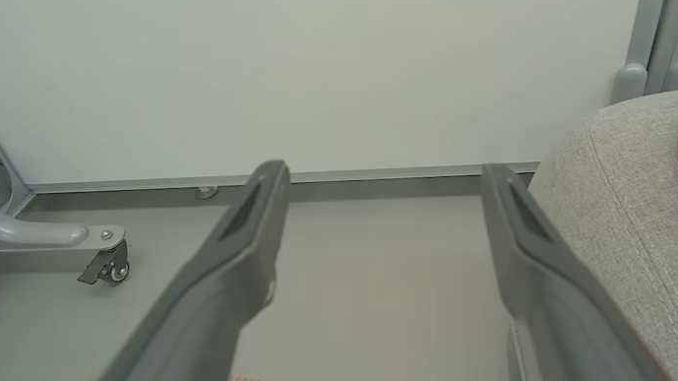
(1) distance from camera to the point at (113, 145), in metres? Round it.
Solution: About 0.77 metres from the camera.
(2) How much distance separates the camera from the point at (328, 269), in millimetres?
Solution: 721 millimetres.
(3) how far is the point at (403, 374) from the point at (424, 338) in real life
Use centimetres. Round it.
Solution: Best guess: 5 centimetres.
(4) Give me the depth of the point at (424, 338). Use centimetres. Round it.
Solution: Around 61 centimetres.
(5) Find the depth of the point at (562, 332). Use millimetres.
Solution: About 70 millimetres from the camera.
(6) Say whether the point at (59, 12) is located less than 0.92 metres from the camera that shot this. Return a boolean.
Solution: true
